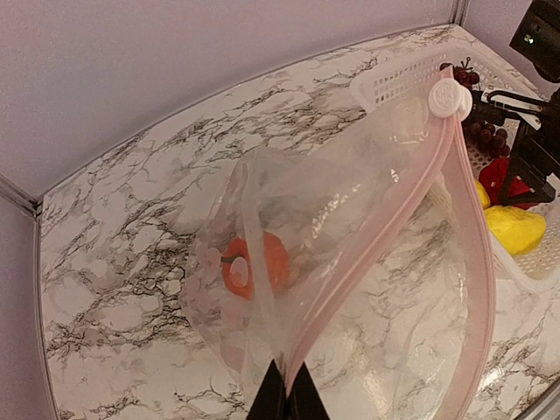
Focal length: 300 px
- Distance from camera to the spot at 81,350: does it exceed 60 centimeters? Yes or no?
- no
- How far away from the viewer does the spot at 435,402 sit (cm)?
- 26 centimeters
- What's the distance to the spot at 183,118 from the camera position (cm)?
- 53 centimeters
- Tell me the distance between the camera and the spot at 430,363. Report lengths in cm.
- 29 centimeters
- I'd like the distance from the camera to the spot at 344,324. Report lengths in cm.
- 33 centimeters
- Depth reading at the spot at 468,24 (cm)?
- 56 centimeters
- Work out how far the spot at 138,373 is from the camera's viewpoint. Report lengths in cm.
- 33 centimeters
